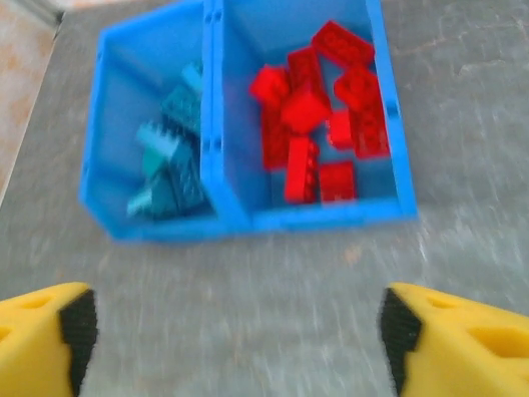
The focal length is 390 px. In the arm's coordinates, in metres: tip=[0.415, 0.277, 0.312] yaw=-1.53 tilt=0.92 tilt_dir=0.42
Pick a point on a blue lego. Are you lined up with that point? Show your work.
Blue lego: at (182, 105)
Where the gripper would land if it went straight down: (386, 305)
Gap right in the image ≈ -0.188 m
Gap up in the image ≈ 0.217 m
Image right, in the arm's axes = (cos(yaw), sin(yaw)) = (cos(-1.53), sin(-1.53)) = (0.041, -0.999)
Image up, in the arm's axes = (-sin(yaw), cos(yaw)) = (0.999, 0.041)
Move = gap right * image right + gap up * image up = -0.188 * (0.041, -0.999) + 0.217 * (0.999, 0.041) = (0.209, 0.197) m
Goal = tip + move = (0.415, 0.277) + (0.209, 0.197) = (0.624, 0.474) m
Length of the move = sqrt(0.209^2 + 0.197^2) = 0.287 m
Lined up (within 0.02 m)? 0.287 >= 0.02, so no
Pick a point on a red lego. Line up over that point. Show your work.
Red lego: at (336, 43)
Where the gripper would land if it went straight down: (386, 305)
Gap right in the image ≈ -0.011 m
Gap up in the image ≈ 0.261 m
Image right, in the arm's axes = (cos(yaw), sin(yaw)) = (cos(-1.53), sin(-1.53)) = (0.041, -0.999)
Image up, in the arm's axes = (-sin(yaw), cos(yaw)) = (0.999, 0.041)
Move = gap right * image right + gap up * image up = -0.011 * (0.041, -0.999) + 0.261 * (0.999, 0.041) = (0.260, 0.022) m
Goal = tip + move = (0.415, 0.277) + (0.260, 0.022) = (0.675, 0.299) m
Length of the move = sqrt(0.260^2 + 0.022^2) = 0.261 m
Already lined up (within 0.02 m)? 0.261 >= 0.02, so no
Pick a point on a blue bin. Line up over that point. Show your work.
Blue bin: at (269, 13)
Where the gripper would land if it went straight down: (386, 305)
Gap right in the image ≈ -0.070 m
Gap up in the image ≈ 0.289 m
Image right, in the arm's axes = (cos(yaw), sin(yaw)) = (cos(-1.53), sin(-1.53)) = (0.041, -0.999)
Image up, in the arm's axes = (-sin(yaw), cos(yaw)) = (0.999, 0.041)
Move = gap right * image right + gap up * image up = -0.070 * (0.041, -0.999) + 0.289 * (0.999, 0.041) = (0.286, 0.082) m
Goal = tip + move = (0.415, 0.277) + (0.286, 0.082) = (0.701, 0.359) m
Length of the move = sqrt(0.286^2 + 0.082^2) = 0.298 m
Already lined up (within 0.02 m)? 0.298 >= 0.02, so no
